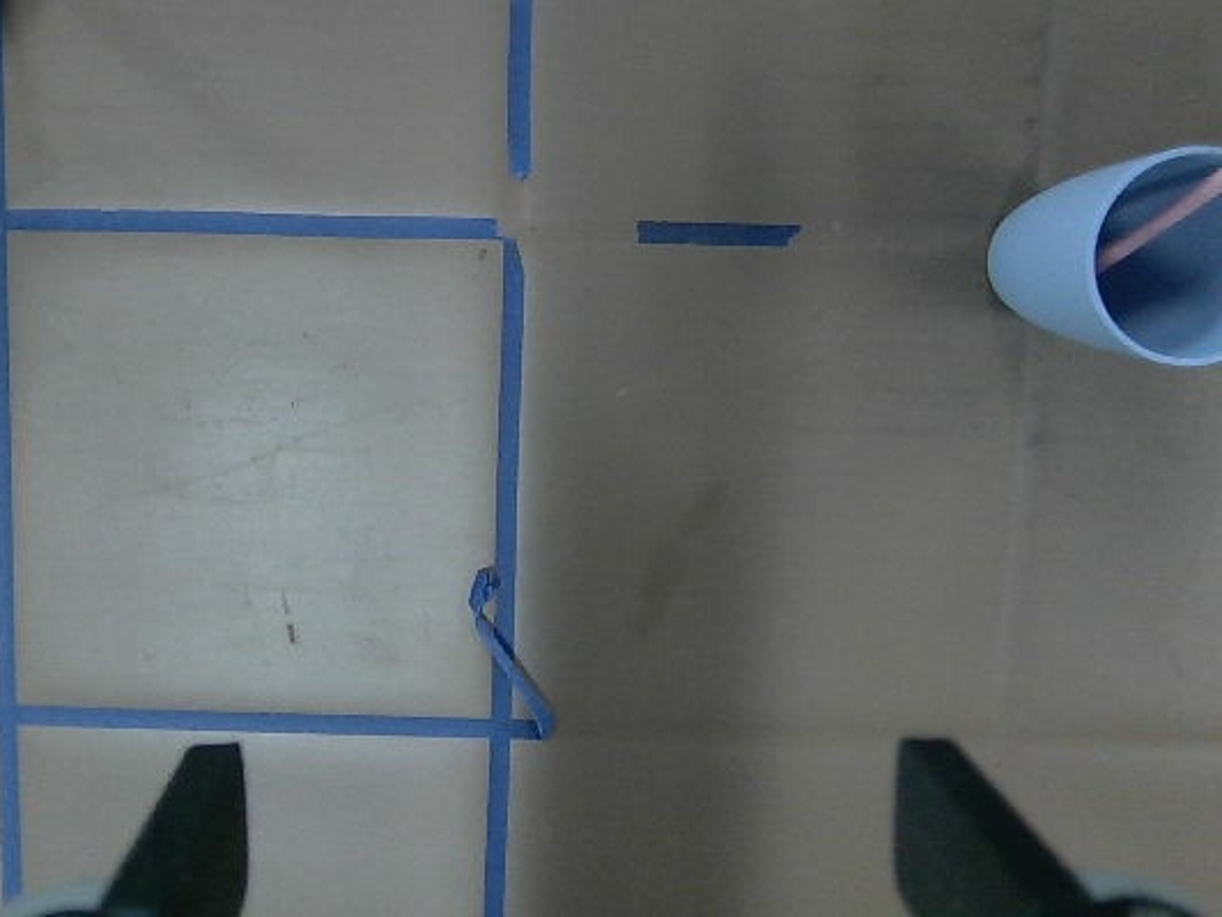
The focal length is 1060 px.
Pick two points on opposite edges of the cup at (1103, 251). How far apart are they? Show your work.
Actual size ≈ 6.7 cm
Edges: (1103, 168), (1103, 350)
Apparent size = 350 − 168 = 182 px
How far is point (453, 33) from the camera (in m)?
0.48
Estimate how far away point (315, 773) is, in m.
0.52
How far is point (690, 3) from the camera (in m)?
0.47
